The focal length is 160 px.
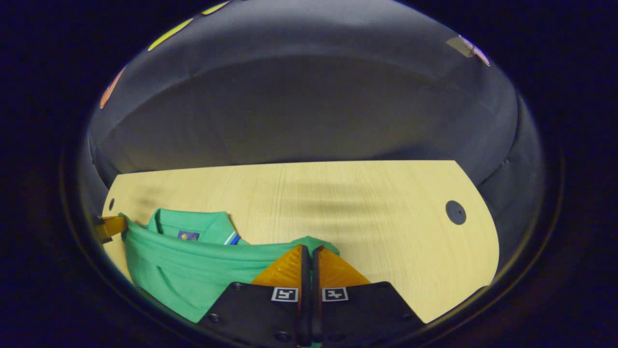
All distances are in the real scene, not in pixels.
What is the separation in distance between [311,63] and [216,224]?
0.244m

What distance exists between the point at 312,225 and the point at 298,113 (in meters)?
0.160

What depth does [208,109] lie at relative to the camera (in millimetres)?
161

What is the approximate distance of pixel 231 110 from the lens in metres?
0.170

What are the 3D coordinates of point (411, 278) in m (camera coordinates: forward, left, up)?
(0.108, -0.114, -0.128)

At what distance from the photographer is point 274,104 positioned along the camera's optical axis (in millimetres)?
171

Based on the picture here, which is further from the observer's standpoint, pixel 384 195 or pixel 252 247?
pixel 384 195

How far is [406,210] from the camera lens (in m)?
0.182

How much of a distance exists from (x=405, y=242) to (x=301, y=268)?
0.133 metres

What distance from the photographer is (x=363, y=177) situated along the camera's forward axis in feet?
0.771

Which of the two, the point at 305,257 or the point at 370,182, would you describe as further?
the point at 370,182

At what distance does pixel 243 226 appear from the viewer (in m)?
0.172

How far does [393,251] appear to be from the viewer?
140mm

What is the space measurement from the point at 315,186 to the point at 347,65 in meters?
0.189

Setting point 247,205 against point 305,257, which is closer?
point 305,257

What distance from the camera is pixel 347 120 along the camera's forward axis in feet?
0.639

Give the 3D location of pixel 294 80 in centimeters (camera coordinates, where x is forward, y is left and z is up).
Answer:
(14.4, 1.7, 12.8)
